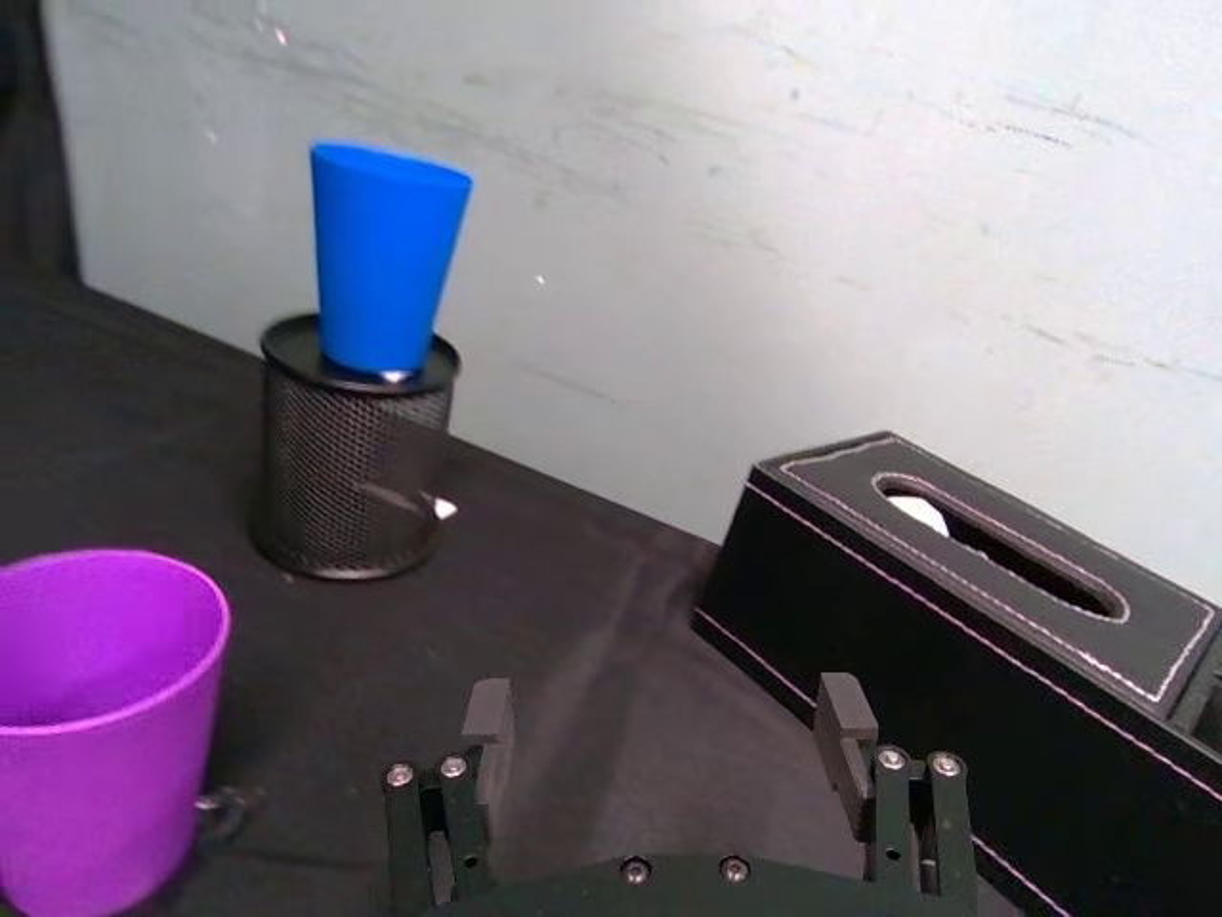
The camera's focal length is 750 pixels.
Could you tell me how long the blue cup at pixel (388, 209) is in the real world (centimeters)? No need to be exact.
10 cm
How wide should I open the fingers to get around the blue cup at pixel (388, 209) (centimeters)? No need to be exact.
5 cm
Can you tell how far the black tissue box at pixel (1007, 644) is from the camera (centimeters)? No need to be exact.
26 cm
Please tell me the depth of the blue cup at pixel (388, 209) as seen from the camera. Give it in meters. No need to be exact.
0.28 m
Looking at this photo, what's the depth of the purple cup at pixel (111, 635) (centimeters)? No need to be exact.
21 cm
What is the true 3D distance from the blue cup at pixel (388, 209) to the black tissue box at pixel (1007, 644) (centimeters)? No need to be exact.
27 cm
